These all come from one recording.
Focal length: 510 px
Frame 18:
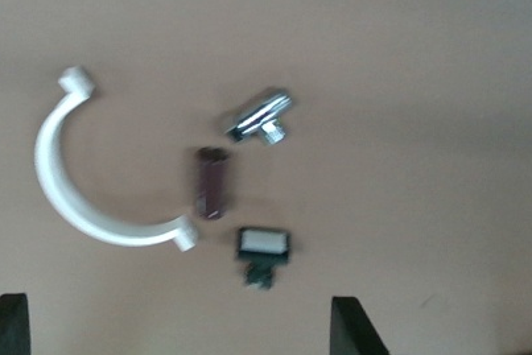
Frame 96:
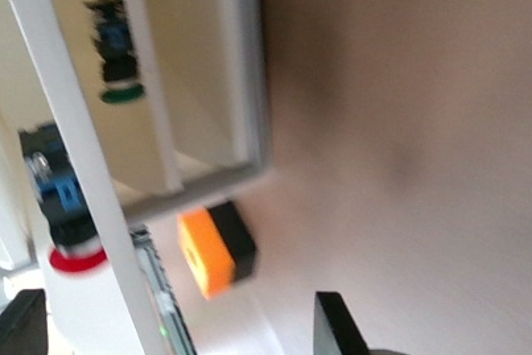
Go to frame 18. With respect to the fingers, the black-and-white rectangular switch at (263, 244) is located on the right.
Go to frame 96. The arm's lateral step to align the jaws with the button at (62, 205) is 0.077 m left.
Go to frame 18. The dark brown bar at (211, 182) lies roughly 0.290 m from the fingertips.
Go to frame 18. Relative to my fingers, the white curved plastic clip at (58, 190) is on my left.
